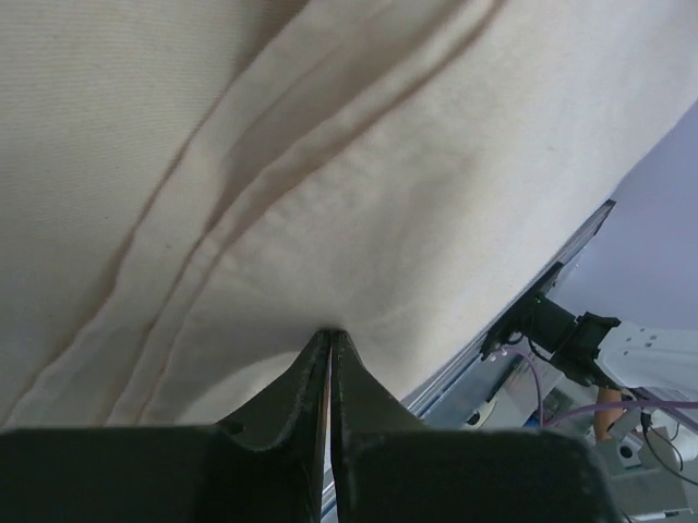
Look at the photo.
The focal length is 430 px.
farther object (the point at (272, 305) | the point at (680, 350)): the point at (680, 350)
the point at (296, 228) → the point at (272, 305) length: 2.6 cm
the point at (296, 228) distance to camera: 11.1 cm
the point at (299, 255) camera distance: 11.6 cm
